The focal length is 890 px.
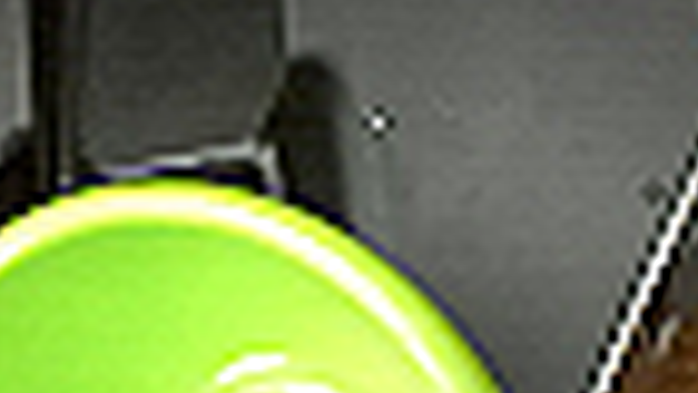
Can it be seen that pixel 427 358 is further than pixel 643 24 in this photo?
No

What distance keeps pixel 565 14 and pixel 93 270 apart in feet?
1.104

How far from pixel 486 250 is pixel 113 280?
0.312m

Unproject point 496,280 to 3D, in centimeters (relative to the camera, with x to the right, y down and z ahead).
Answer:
(7.4, 4.2, 44.5)

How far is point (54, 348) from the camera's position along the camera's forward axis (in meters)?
0.161

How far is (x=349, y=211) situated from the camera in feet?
1.569

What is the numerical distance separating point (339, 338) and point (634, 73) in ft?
0.992

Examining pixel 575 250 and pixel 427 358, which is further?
pixel 575 250

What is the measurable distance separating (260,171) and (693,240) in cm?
23.0

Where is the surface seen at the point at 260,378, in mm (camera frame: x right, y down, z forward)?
(-17, 36, 177)

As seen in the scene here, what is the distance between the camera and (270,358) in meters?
0.177

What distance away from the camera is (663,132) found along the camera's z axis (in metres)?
0.415

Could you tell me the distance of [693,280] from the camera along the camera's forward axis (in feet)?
1.402

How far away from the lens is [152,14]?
0.572 meters

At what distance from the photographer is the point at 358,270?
149mm

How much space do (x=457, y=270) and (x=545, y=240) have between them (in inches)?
1.89

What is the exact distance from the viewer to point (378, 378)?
0.548ft

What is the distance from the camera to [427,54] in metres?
0.463

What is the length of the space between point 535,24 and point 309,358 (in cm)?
31.0

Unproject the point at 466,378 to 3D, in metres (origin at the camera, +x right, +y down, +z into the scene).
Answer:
(0.020, 0.031, 0.153)
